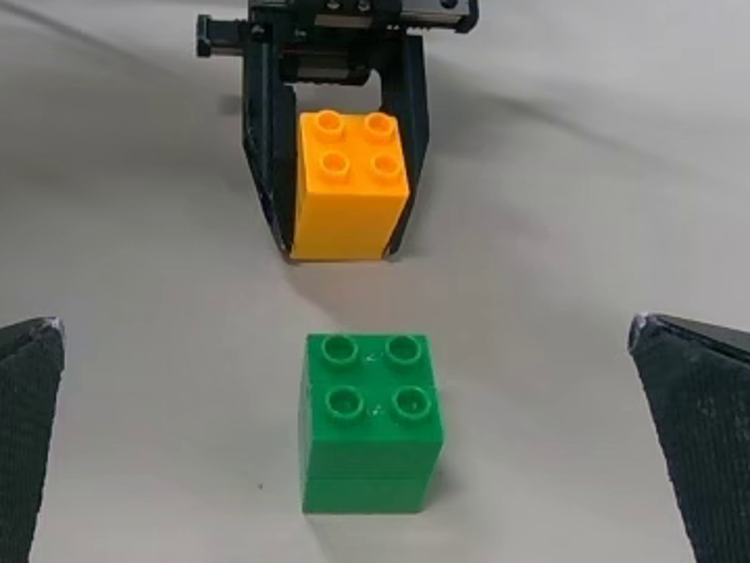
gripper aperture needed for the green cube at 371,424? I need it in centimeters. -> 3.1 centimeters.
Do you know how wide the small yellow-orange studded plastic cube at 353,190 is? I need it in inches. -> 1.3 inches.
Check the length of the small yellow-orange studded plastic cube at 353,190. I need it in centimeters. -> 4.5 centimeters.
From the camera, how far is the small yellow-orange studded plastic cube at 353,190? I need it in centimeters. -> 23.9 centimeters.
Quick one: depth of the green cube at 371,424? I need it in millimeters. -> 185 millimeters.
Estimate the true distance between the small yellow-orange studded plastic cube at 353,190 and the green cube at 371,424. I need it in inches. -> 3.1 inches.
